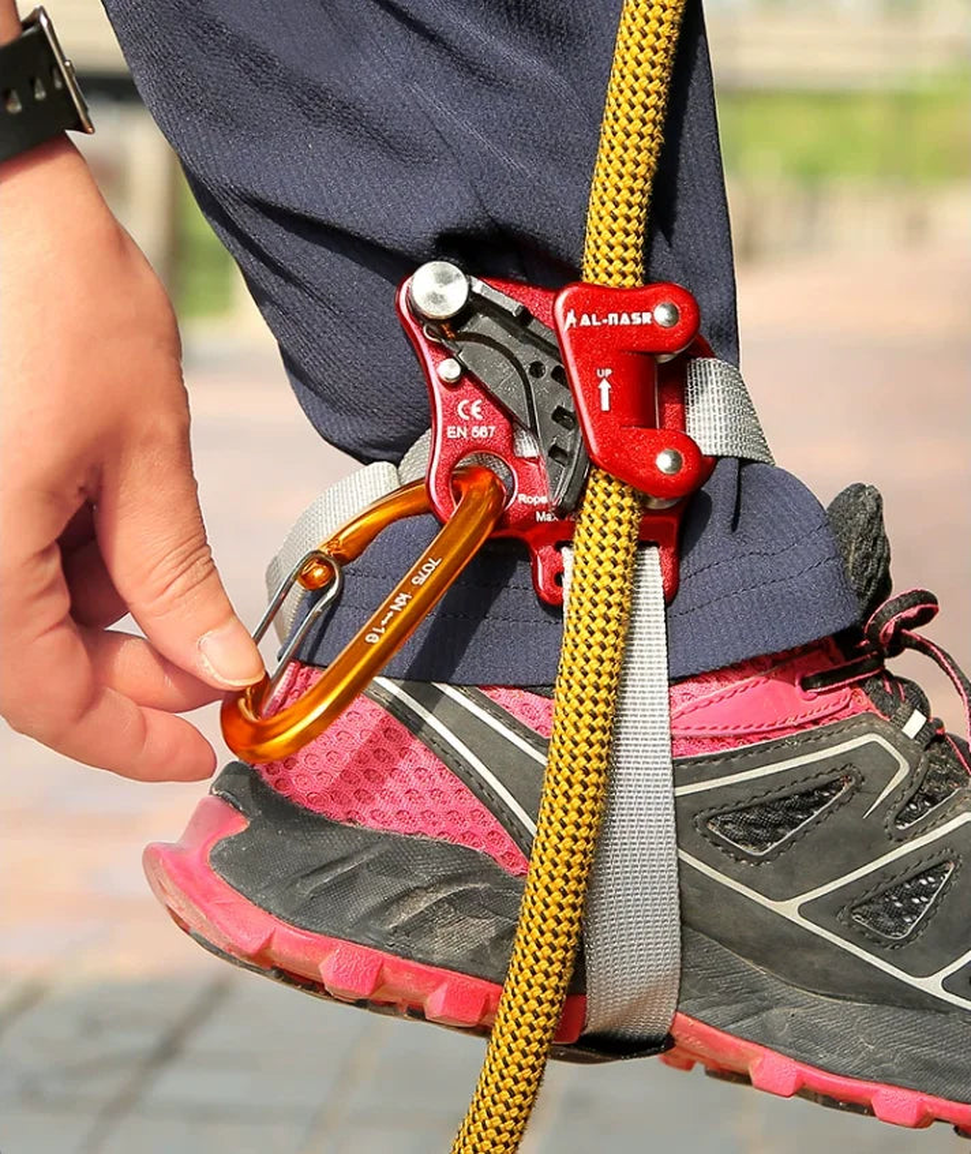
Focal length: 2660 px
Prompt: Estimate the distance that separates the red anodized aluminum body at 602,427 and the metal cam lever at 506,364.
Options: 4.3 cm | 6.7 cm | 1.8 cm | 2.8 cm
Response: 2.8 cm

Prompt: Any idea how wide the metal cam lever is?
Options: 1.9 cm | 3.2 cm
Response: 1.9 cm

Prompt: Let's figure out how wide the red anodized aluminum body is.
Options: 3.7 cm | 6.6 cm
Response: 6.6 cm

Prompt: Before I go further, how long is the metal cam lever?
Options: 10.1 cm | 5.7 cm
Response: 5.7 cm

